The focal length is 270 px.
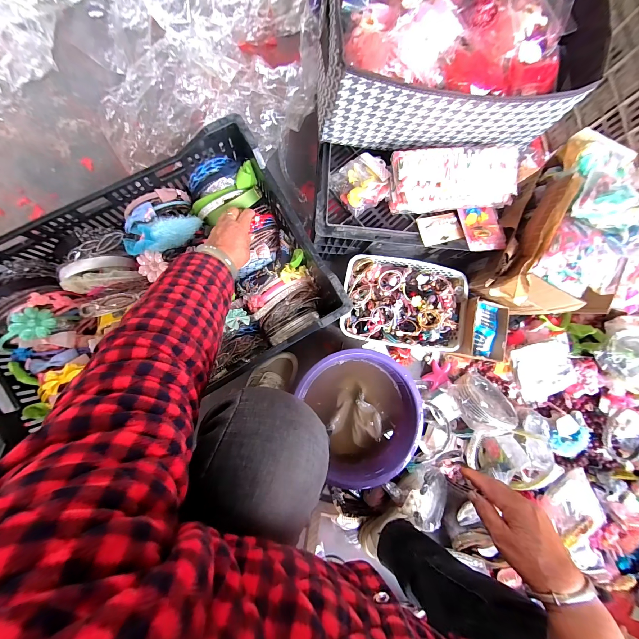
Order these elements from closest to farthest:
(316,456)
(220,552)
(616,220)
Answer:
(220,552), (316,456), (616,220)

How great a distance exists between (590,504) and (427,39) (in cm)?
104.4

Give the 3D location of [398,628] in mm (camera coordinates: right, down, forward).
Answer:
(55, 212, 189)

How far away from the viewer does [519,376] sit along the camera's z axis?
72.5cm

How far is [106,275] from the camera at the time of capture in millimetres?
500

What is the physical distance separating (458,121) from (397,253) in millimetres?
280

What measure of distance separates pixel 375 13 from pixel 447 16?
103mm

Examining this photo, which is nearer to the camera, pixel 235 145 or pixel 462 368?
pixel 235 145

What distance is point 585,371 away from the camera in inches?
28.18

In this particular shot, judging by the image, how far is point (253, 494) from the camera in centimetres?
22.1

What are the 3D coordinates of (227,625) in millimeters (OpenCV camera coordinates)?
(-45, 148, 133)

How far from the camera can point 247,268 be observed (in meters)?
0.545

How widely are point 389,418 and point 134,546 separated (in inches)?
23.42

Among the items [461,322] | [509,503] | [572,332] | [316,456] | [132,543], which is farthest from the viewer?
[572,332]

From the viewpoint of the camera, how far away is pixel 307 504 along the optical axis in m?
0.247

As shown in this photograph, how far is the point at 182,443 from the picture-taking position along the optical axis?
8.22 inches

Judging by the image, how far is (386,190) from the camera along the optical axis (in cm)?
52.0

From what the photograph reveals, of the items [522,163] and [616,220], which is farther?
[522,163]

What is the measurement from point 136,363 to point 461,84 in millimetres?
557

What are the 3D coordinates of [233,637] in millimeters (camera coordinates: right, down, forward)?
(-41, 152, 131)

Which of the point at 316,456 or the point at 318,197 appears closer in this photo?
the point at 316,456

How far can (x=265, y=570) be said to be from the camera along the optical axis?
177 millimetres

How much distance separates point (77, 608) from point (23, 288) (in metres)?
0.640
